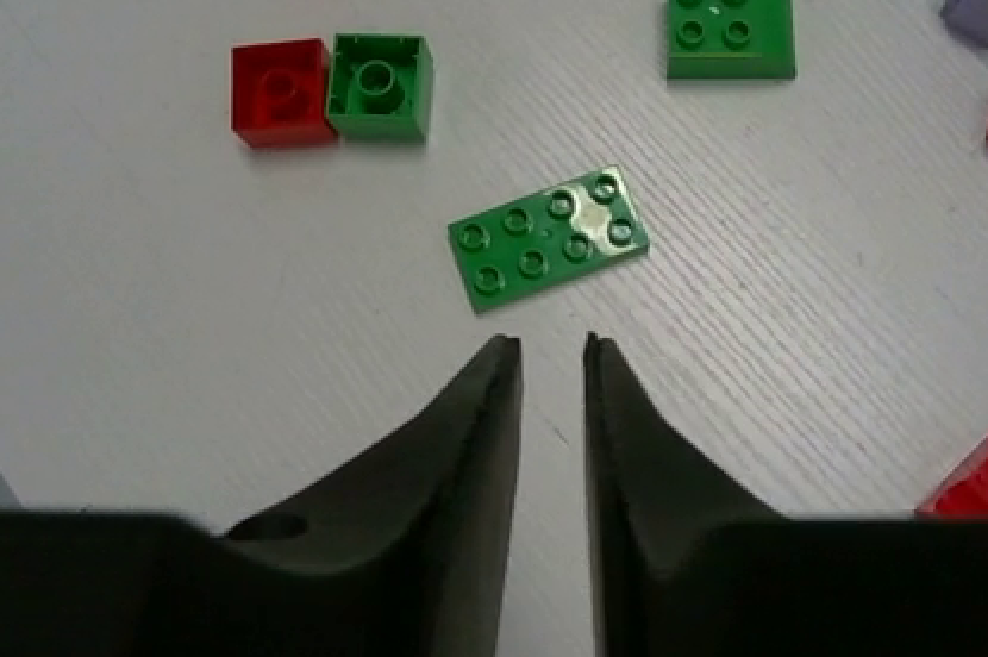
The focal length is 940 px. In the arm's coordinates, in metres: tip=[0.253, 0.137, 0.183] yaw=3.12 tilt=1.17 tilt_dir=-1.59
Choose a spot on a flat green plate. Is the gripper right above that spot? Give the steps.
Flat green plate: at (548, 239)
Spot straight below the gripper: (577, 445)
Offset right in the image ≈ -0.011 m
Offset up in the image ≈ 0.070 m
Image right, in the arm's axes = (cos(yaw), sin(yaw)) = (cos(3.12), sin(3.12)) = (-1.000, 0.022)
Image up, in the arm's axes = (-sin(yaw), cos(yaw)) = (-0.022, -1.000)
Move = offset right × image right + offset up × image up = -0.011 × (-1.000, 0.022) + 0.070 × (-0.022, -1.000) = (0.009, -0.070) m
Goal = tip + move = (0.253, 0.137) + (0.009, -0.070) = (0.262, 0.067) m
Length of the move = √(0.009² + (-0.070)²) = 0.071 m
Lined up (within 0.02 m)? 0.071 ≥ 0.02, so no
